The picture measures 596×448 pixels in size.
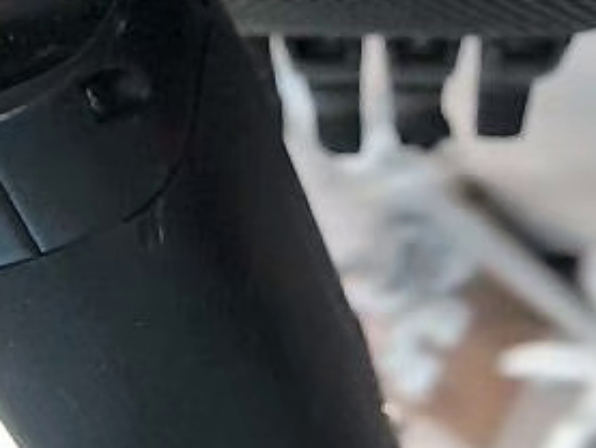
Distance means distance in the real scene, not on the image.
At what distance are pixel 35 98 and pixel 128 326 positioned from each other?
0.023m

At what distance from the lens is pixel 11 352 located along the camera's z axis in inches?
2.50

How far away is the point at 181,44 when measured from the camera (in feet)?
0.214

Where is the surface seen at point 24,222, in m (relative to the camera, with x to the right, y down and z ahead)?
(-0.024, 0.000, 0.059)

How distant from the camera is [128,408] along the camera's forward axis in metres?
0.067

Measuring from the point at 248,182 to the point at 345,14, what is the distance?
0.131 ft

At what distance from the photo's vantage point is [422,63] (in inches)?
6.02

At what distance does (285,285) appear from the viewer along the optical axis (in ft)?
0.235

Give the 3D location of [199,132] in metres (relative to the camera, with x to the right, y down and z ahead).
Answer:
(-0.010, -0.009, 0.066)

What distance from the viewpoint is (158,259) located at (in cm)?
6.4

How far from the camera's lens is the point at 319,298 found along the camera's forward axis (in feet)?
0.250

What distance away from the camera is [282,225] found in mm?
73

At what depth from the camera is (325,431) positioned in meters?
0.075

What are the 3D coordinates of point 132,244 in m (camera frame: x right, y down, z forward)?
(-0.016, 0.002, 0.063)

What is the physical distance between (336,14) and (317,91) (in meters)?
0.061

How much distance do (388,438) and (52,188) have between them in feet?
0.185
